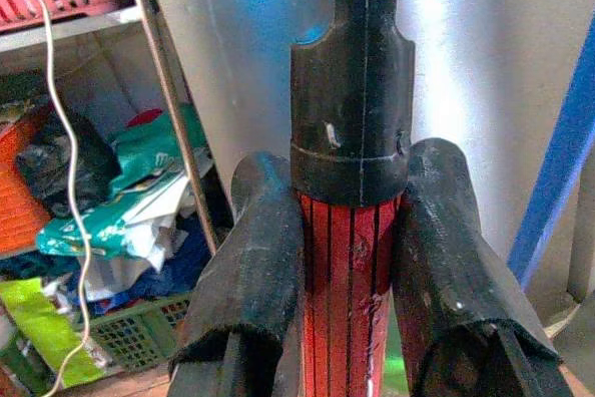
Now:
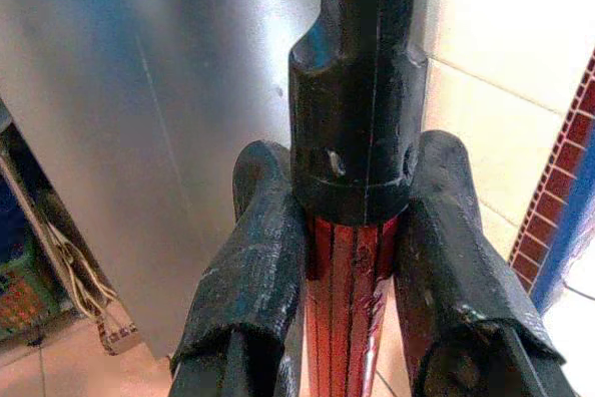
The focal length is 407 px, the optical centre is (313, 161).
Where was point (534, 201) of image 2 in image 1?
out of view
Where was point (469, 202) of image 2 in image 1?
on the gripper
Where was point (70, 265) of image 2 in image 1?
hidden
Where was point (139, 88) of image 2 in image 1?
hidden
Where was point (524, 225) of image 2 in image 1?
out of view
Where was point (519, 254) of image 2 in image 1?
out of view
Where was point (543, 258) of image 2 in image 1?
out of view
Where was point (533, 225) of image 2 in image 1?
out of view
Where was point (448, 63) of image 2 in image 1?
out of view
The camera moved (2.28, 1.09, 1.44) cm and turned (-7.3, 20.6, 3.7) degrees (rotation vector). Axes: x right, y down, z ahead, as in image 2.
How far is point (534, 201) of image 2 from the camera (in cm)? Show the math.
Same point in image 1: out of view, so can't triangulate
Depth by eye ≈ 67.8 cm
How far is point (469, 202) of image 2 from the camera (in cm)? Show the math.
Same point in image 1: it moves with the camera, so can't triangulate
Depth by eye ≈ 7.8 cm
